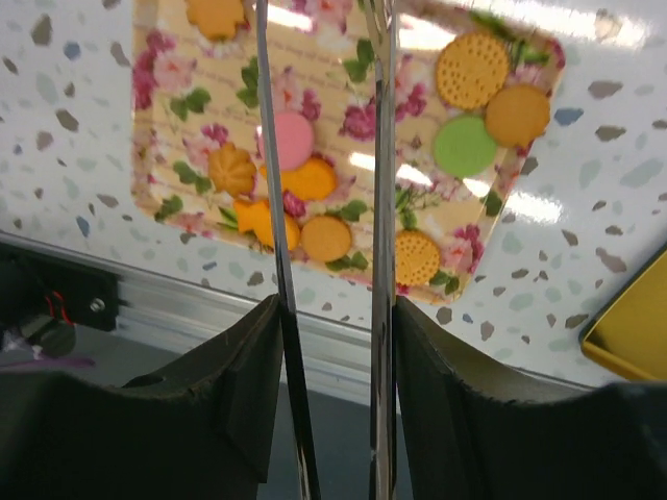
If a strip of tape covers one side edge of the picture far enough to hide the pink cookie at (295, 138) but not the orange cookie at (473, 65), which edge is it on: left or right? left
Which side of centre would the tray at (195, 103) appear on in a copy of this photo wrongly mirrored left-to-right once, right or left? right
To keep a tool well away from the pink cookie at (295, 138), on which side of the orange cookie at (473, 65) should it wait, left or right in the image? right
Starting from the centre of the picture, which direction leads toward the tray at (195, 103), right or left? left
